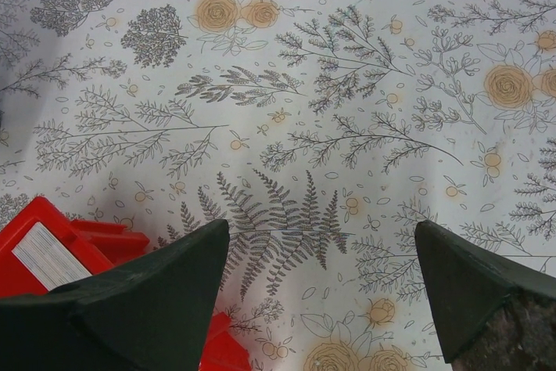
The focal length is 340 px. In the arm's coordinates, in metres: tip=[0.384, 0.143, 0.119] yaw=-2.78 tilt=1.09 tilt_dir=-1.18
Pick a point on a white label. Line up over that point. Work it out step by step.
White label: pixel (40, 251)
Going straight down, the gripper lands at: (330, 242)
Gap right in the image ≈ -0.160 m
Gap up in the image ≈ -0.009 m
Image right, in the arm's axes = (cos(yaw), sin(yaw)) = (cos(-2.78), sin(-2.78)) = (-0.935, -0.354)
Image up, in the arm's axes = (-sin(yaw), cos(yaw)) = (0.354, -0.935)
Move = gap right * image right + gap up * image up = -0.160 * (-0.935, -0.354) + (-0.009) * (0.354, -0.935) = (0.146, 0.065) m
Target = tip + move = (0.384, 0.143) + (0.146, 0.065) = (0.530, 0.208) m
Length of the move = sqrt(0.146^2 + 0.065^2) = 0.160 m
Lined up already (within 0.02 m)? 0.160 >= 0.02, so no
